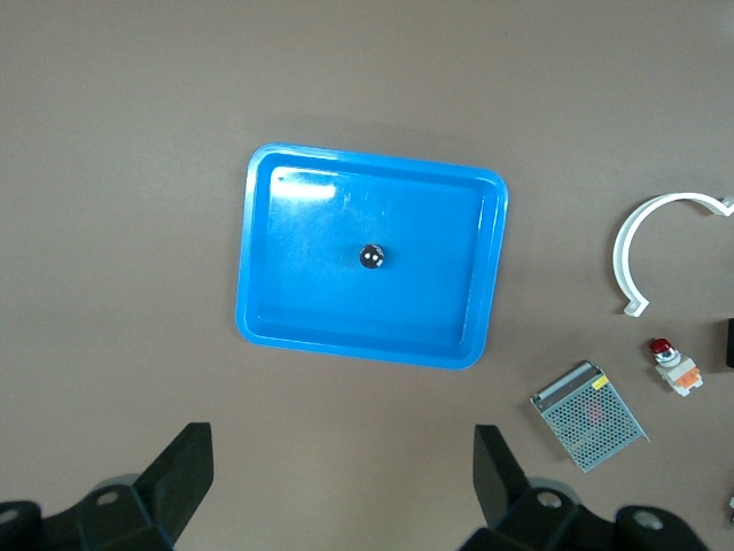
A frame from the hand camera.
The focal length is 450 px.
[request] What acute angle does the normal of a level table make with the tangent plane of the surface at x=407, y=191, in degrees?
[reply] Roughly 89°.
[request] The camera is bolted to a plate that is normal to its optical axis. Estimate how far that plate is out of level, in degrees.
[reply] Roughly 7°.
